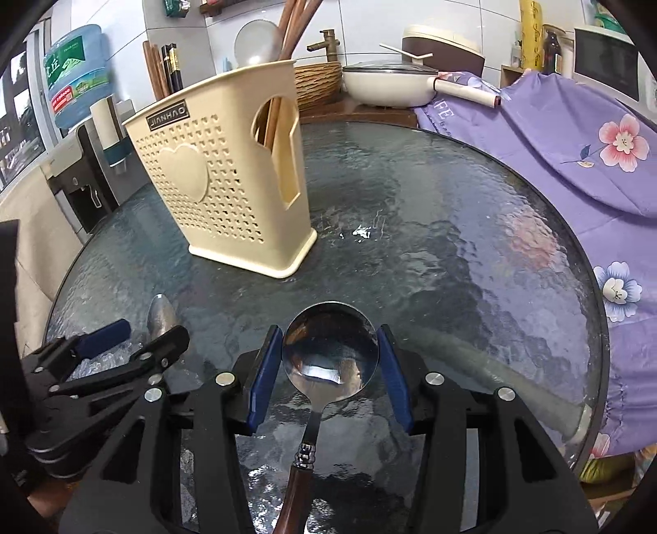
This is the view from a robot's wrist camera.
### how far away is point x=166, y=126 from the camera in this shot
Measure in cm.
12.4cm

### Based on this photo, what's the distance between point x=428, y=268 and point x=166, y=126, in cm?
22.5cm

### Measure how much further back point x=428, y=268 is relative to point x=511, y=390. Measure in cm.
13.6cm

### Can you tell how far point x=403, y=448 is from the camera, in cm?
10.8cm

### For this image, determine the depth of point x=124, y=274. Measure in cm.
24.0cm

